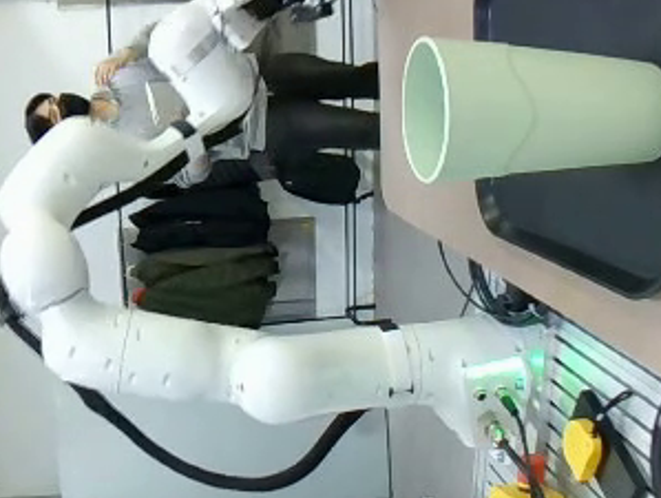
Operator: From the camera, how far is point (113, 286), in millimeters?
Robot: 4583 mm.
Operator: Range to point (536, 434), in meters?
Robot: 0.980 m.
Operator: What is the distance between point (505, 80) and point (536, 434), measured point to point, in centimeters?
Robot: 65.2 cm.
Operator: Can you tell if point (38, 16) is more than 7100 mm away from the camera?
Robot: Nope.
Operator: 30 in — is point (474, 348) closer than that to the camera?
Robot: Nope.
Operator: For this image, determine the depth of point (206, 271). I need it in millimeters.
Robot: 4169 mm.
